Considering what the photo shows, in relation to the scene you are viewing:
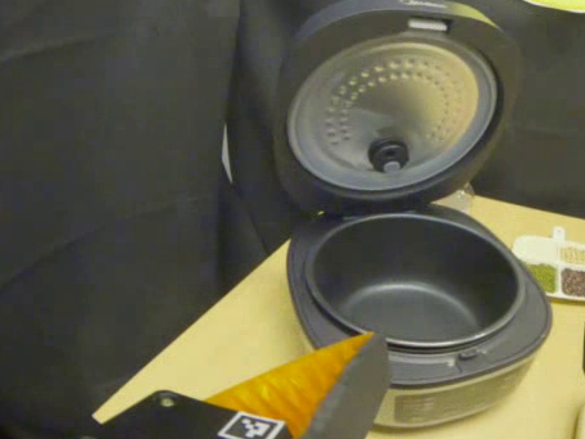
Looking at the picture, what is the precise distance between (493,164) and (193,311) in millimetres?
865

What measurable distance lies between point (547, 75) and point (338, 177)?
20.38 inches

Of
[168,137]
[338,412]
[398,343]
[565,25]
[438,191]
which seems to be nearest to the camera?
[338,412]

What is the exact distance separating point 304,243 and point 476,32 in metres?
0.296

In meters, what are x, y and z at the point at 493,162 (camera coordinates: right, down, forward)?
(0.410, -0.130, 0.759)

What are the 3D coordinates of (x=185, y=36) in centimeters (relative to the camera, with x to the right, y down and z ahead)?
(-26.8, -40.1, 78.9)

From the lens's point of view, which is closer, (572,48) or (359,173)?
(359,173)

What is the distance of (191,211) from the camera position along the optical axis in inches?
38.80

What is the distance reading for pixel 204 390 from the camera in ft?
1.484

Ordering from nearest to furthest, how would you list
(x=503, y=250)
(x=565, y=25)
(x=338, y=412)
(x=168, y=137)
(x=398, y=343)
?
1. (x=338, y=412)
2. (x=398, y=343)
3. (x=503, y=250)
4. (x=565, y=25)
5. (x=168, y=137)

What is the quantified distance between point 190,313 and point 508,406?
2.775 feet

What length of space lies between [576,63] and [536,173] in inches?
10.97

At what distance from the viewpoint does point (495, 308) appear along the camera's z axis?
0.390 m

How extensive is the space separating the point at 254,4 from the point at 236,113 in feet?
0.982

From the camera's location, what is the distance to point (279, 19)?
838 millimetres

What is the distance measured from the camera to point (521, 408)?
1.255 feet

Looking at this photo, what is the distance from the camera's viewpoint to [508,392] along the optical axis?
0.339 meters

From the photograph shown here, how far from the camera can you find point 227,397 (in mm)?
116

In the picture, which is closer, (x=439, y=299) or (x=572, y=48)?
(x=439, y=299)

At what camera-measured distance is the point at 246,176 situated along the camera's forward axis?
3.581ft

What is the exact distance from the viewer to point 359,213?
1.566ft

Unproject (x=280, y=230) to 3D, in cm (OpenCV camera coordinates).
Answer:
(-3.5, 3.4, 113.8)

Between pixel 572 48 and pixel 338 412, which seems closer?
pixel 338 412
